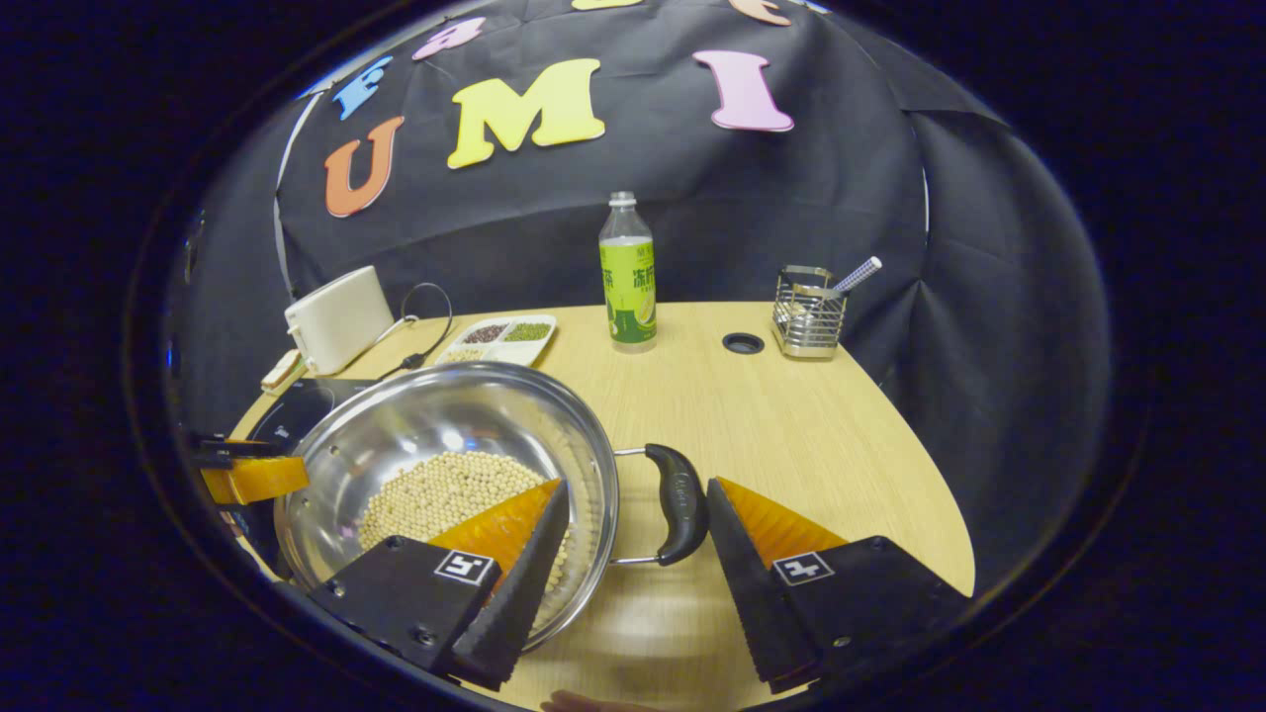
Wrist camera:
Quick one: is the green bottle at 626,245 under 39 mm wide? No
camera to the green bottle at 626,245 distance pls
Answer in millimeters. Approx. 326 mm
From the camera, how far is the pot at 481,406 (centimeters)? Approx. 24.6 cm
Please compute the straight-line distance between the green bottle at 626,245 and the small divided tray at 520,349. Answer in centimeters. Approx. 20.4 cm
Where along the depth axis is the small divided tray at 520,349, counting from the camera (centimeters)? Approx. 40.1 cm
